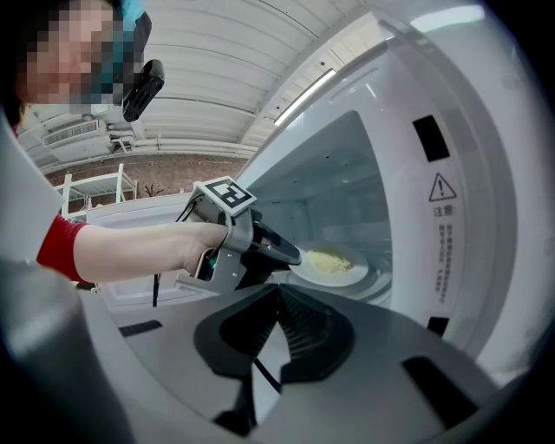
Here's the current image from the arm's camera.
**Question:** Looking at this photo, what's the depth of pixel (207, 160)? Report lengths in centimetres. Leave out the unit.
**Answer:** 230

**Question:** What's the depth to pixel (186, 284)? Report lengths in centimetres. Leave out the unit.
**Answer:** 11

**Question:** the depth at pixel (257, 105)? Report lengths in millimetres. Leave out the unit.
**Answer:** 1713

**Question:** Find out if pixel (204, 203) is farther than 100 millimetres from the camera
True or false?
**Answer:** True

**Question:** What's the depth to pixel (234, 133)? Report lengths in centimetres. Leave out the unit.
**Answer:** 231

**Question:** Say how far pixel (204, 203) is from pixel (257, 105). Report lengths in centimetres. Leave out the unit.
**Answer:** 241

